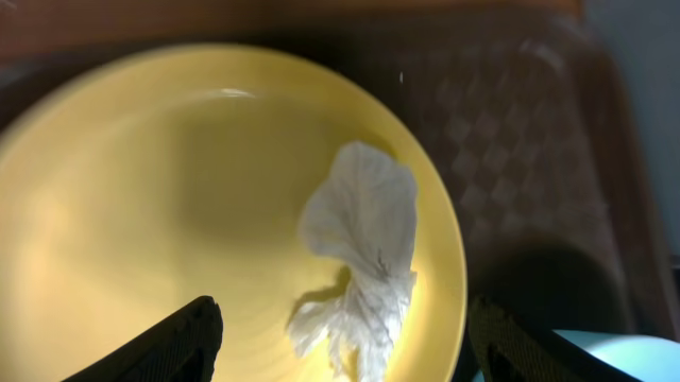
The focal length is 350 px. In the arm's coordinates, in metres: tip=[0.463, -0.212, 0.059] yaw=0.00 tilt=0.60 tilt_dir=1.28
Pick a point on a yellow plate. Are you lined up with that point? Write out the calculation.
Yellow plate: pixel (166, 160)
Where the gripper would land if lowered vertically: (314, 284)
Offset right in the picture ≈ -0.063 m
Offset up in the picture ≈ 0.051 m
Picture right, in the arm's axes = (cos(yaw), sin(yaw)) = (cos(0.00), sin(0.00)) = (1.000, 0.000)
Picture up, in the arm's axes = (-sin(yaw), cos(yaw)) = (0.000, 1.000)
Move = offset right × picture right + offset up × picture up = -0.063 × (1.000, 0.000) + 0.051 × (0.000, 1.000) = (-0.063, 0.051) m
New position = tip + move = (0.463, -0.212) + (-0.063, 0.051) = (0.400, -0.161) m
Length of the move = √((-0.063)² + 0.051²) = 0.081 m
Lined up (within 0.02 m)? 0.081 ≥ 0.02, so no
